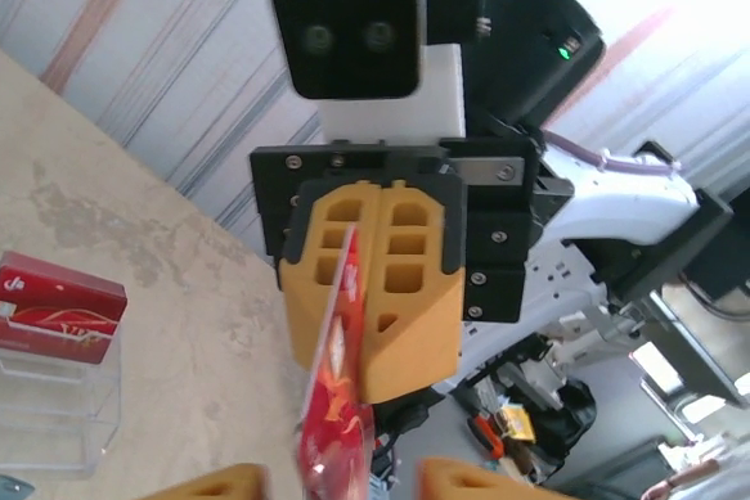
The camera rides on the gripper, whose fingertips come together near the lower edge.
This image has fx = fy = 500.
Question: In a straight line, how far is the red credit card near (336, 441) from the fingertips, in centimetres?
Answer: 0.8 centimetres

